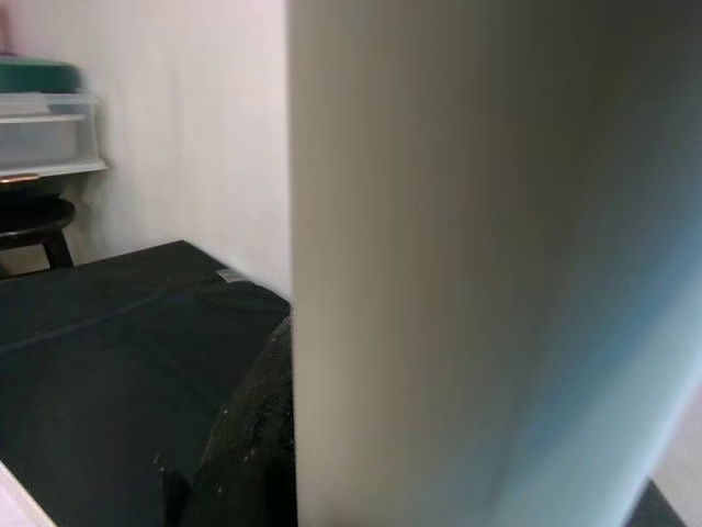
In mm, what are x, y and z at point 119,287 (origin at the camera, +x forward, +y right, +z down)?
(808, -422, 43)

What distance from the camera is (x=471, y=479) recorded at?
61mm

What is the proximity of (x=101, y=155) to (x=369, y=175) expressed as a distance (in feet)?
3.410

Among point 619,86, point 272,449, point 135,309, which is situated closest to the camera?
point 619,86

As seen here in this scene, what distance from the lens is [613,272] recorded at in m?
0.051

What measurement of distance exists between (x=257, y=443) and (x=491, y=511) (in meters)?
0.035

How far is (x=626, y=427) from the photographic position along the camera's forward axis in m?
0.066

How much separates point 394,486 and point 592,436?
30mm

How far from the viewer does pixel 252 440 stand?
0.216 feet

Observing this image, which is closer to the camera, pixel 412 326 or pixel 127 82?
pixel 412 326

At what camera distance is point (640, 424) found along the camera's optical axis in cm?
6.7

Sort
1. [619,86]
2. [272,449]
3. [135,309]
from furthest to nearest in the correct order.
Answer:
[135,309] > [272,449] > [619,86]

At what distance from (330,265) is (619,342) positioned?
37 mm

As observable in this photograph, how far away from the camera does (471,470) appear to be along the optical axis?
61 mm

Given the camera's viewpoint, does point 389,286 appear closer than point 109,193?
Yes

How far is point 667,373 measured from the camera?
0.198ft

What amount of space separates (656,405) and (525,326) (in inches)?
1.26

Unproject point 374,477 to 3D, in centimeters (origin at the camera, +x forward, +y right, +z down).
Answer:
(6.1, 0.3, 2.9)

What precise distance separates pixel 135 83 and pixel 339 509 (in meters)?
0.915

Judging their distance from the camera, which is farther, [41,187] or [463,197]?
[41,187]

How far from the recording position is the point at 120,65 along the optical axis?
0.815m

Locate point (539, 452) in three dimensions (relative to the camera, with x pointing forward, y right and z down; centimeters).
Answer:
(6.2, 2.6, 2.6)

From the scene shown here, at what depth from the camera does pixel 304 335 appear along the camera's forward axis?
0.200 ft
